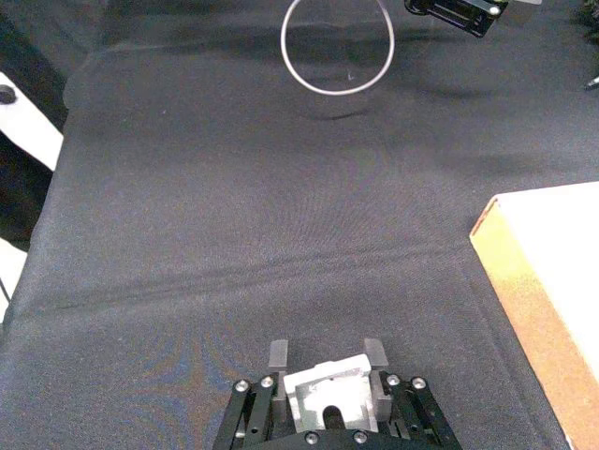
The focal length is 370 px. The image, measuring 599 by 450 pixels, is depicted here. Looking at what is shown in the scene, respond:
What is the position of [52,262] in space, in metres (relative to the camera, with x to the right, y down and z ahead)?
(-0.151, 0.022, 0.224)

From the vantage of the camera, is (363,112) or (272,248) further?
(363,112)

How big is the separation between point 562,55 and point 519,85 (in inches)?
2.92

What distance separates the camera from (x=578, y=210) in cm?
20.3

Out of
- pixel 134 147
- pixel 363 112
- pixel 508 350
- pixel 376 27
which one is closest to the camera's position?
pixel 508 350

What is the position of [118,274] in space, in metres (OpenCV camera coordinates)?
(-0.108, 0.029, 0.219)

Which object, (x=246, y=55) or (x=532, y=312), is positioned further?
(x=246, y=55)

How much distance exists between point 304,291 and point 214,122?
0.534 ft

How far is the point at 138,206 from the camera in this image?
0.248 meters

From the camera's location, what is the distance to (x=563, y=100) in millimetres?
313

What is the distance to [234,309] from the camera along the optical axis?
0.206m

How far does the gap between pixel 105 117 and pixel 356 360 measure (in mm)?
277

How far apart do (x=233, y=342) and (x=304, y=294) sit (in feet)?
0.154

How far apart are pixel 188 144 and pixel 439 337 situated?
218 mm

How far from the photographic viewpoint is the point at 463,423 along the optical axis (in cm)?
17.3

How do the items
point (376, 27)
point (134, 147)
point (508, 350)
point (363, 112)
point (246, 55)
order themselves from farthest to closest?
point (376, 27) → point (246, 55) → point (363, 112) → point (134, 147) → point (508, 350)

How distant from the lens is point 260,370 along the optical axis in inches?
7.39

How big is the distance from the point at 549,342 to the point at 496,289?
4.2cm

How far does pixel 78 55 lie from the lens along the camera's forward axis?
2.478ft

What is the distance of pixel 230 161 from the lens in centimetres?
27.2

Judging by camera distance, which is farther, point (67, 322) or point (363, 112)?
point (363, 112)

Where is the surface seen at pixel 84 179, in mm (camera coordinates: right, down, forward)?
(-153, -33, 262)

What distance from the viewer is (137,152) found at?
277 millimetres
